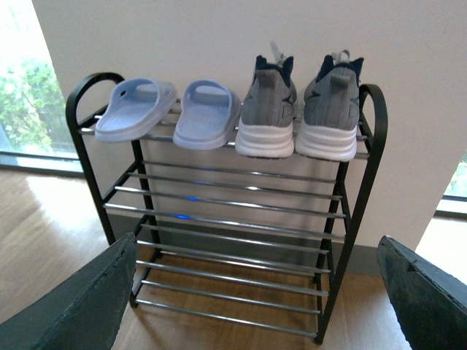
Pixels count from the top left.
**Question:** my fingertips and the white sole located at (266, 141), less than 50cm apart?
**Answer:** yes

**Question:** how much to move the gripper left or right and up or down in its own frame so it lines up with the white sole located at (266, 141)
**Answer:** 3.4cm to the right / 7.8cm down

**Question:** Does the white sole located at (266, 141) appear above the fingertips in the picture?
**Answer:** yes

